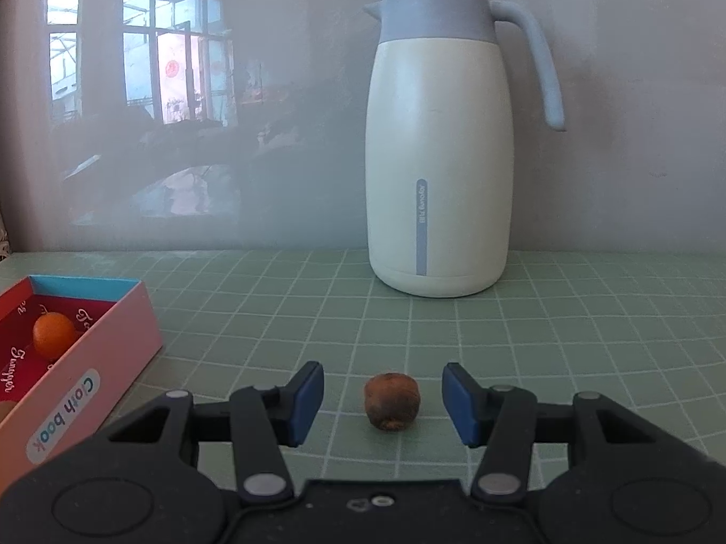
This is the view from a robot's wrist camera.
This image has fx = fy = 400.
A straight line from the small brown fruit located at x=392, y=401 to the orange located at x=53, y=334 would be two hundred seventy-two millimetres long.
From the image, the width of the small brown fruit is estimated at thirty millimetres.
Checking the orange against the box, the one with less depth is the box.
